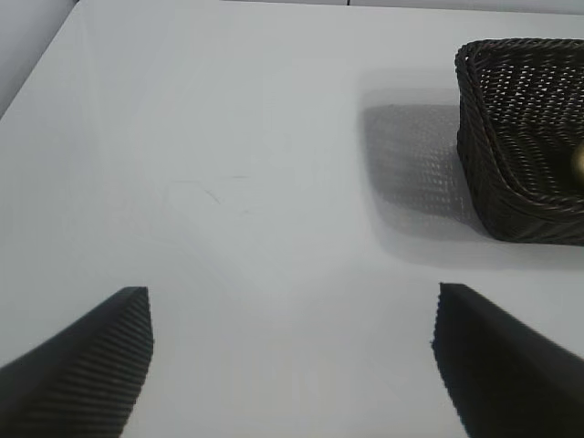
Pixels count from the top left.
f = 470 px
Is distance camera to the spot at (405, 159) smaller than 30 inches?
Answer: yes
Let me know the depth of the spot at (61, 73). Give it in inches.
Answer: 21.6 inches
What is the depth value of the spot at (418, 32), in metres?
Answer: 0.625 metres
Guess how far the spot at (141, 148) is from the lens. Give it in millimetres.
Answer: 481 millimetres
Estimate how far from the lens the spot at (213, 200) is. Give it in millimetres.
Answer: 443 millimetres
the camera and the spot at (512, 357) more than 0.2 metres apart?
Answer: no
